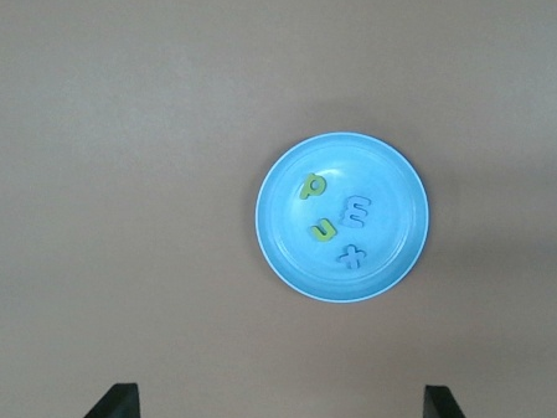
What distance separates the blue plate located at (388, 184) from the camera? Give it in centimeters. Answer in a sentence. From the lens, the blue plate located at (388, 184) is about 56.1 cm away.
The point at (505, 303) is how far from the camera? Give it in centimeters. Answer in a sentence. The distance from the camera to the point at (505, 303) is 57.3 cm.
Is the point at (9, 168) less than 100 cm out from the lens? Write 1 for yes and 0 for no. 1
From where this photo was taken, how far away is the point at (206, 267)? Give it in centimeters. Answer in a sentence. The camera is separated from the point at (206, 267) by 60.3 cm.
